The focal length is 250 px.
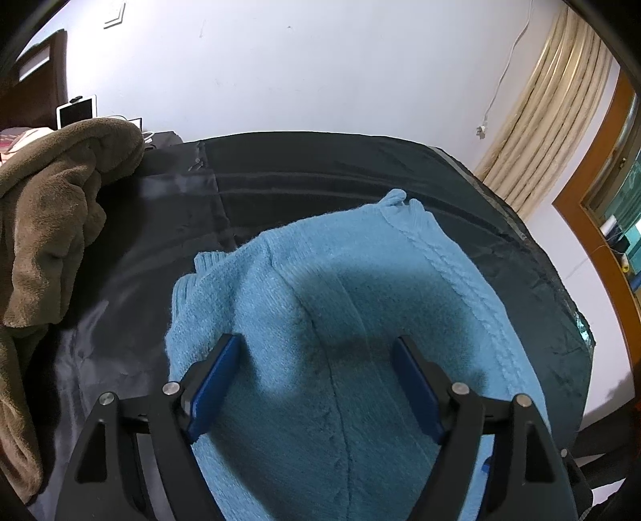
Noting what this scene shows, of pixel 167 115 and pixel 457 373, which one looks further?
pixel 167 115

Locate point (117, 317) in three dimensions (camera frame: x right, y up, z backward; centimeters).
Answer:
(-14.7, -3.3, -13.7)

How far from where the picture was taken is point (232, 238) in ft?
0.67

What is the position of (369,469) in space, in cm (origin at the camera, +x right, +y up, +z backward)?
(2.4, -8.8, -8.2)

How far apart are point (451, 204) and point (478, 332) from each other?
11.98 inches

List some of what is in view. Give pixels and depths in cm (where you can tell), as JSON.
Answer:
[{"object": "light blue knitted sweater", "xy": [361, 289], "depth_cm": 12.7}, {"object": "brown fleece blanket", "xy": [48, 209]}, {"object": "white tablet", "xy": [76, 110]}, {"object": "black cloth-covered table", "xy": [305, 168], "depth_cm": 30.0}]

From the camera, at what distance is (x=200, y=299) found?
113 mm

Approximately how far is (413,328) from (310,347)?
5.5 cm

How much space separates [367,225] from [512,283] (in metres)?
0.28

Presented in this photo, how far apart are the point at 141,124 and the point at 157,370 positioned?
0.67m

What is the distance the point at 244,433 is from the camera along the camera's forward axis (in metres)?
0.08

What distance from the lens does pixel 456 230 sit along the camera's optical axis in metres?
0.31

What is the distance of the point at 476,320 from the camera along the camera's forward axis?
0.392ft

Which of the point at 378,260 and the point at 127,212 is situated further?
the point at 127,212

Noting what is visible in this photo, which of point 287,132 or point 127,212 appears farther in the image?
point 287,132

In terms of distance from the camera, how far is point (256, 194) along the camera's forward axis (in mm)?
247

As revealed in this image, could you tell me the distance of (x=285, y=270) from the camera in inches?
4.93

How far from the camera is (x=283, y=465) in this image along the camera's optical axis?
0.08 m
